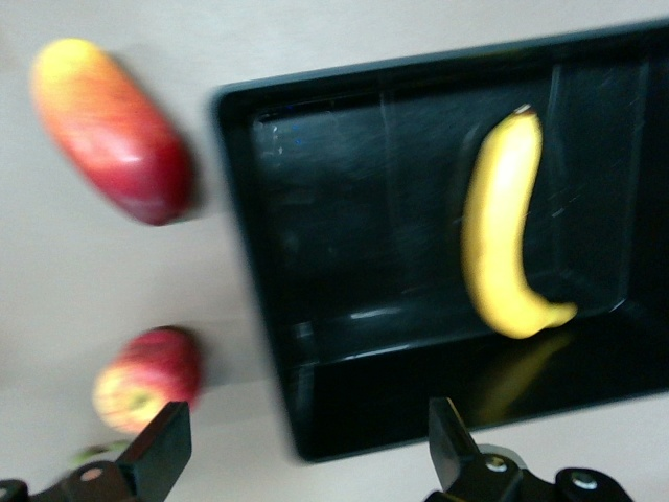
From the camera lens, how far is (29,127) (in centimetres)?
27.9

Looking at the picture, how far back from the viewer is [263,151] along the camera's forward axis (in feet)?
0.976

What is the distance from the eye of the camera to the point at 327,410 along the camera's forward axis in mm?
312

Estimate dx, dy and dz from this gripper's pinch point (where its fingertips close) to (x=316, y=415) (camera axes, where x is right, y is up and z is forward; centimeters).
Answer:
(-0.6, -6.0, 14.3)

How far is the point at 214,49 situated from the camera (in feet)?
0.900

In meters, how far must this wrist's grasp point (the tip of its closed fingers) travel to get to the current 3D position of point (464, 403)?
0.175

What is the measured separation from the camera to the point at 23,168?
28.8 cm

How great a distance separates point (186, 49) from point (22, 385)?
31.0 centimetres

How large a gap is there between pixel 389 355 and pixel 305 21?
0.272 meters

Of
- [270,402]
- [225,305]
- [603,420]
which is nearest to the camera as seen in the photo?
[225,305]

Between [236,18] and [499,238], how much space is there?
0.241m

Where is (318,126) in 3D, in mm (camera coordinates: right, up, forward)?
(-14, 95, 295)

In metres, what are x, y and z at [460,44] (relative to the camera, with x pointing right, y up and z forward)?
(0.088, 0.151, 0.288)

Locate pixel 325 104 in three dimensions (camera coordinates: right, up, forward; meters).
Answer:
(-0.009, 0.109, 0.290)

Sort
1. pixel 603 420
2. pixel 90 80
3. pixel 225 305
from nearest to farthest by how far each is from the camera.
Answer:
pixel 90 80 < pixel 225 305 < pixel 603 420

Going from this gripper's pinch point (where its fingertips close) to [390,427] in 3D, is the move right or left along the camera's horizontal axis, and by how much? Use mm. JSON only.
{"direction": "right", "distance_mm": 48}

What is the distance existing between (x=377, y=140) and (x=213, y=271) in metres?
0.165

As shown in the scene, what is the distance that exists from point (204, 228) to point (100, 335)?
0.130 meters

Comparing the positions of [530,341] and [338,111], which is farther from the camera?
[530,341]

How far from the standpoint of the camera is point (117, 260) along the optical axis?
12.46 inches

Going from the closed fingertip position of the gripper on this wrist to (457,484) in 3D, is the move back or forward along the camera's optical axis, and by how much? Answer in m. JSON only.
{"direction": "back", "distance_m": 0.069}

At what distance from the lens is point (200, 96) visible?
11.13 inches

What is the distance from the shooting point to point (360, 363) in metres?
0.357

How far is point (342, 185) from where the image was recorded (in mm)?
312

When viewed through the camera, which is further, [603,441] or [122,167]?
[603,441]

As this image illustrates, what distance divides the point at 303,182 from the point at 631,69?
0.262 meters

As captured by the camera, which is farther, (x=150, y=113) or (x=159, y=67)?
(x=159, y=67)
